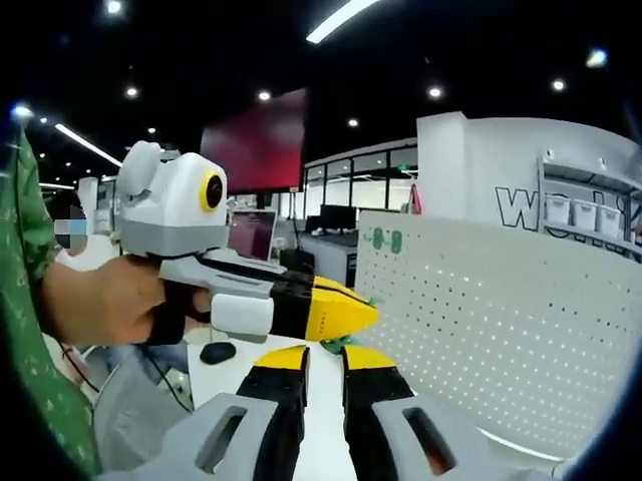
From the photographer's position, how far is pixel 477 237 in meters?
0.260

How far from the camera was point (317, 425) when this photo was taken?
0.939 feet

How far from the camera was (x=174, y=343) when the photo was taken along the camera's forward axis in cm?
12.6

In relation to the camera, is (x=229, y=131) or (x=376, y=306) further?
(x=229, y=131)

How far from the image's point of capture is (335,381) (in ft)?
1.350

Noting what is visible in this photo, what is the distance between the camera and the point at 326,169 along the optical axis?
517.5 cm

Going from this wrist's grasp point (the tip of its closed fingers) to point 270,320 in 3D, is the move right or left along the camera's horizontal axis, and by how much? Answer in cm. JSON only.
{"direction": "left", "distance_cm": 3.8}

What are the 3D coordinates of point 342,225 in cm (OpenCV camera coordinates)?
(26.5, -32.5, 310.3)

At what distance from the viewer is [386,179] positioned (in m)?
3.891

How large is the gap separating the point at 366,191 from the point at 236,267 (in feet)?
14.855

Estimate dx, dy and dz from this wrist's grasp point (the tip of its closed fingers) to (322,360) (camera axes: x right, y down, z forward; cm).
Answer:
(-1.6, 23.0, 35.8)

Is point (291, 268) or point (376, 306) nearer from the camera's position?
point (376, 306)

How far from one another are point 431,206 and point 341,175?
9.562 feet

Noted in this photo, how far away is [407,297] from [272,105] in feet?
2.310

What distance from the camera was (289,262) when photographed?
2714mm

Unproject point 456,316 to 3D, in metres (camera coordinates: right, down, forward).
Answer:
(0.221, 0.114, 0.291)

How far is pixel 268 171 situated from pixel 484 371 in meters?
0.747

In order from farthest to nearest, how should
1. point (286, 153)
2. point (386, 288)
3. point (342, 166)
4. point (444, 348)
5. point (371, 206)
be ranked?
1. point (342, 166)
2. point (371, 206)
3. point (286, 153)
4. point (386, 288)
5. point (444, 348)

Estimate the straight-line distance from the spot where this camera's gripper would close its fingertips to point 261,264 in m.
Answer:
0.076

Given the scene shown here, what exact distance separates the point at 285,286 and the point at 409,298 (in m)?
0.330

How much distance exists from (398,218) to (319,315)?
0.331m

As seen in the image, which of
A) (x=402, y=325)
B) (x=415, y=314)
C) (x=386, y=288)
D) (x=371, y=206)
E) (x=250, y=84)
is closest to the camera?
(x=415, y=314)

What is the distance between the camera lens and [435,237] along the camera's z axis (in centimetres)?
32.6

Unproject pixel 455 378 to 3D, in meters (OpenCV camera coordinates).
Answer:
(0.239, 0.238, 0.277)

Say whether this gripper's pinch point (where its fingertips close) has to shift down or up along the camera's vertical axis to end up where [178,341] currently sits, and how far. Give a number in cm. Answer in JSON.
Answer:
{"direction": "down", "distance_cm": 2.0}

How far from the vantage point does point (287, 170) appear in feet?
1.962

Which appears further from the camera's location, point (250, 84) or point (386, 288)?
point (250, 84)
